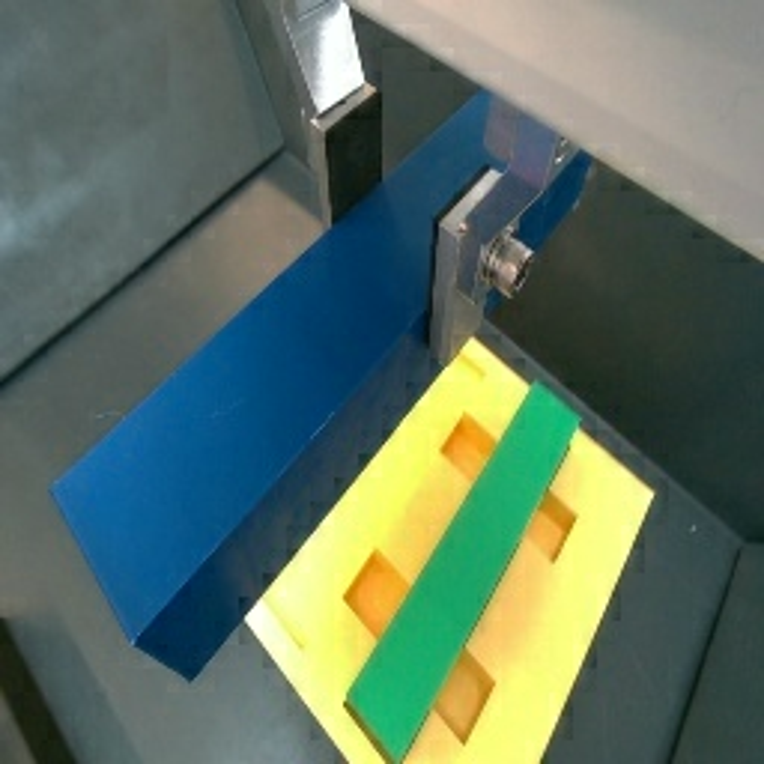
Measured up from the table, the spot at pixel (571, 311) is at 2.6 in.
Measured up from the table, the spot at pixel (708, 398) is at 3.1 in.
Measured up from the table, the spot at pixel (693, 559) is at 0.0 in.
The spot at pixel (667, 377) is 2.9 in above the table.
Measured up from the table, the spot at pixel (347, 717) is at 2.1 in.
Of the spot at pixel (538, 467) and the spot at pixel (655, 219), the spot at pixel (538, 467) is lower.
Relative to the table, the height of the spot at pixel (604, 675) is 0.0 in.
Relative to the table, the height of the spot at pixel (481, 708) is 1.6 in.
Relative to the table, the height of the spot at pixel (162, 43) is 3.7 in.
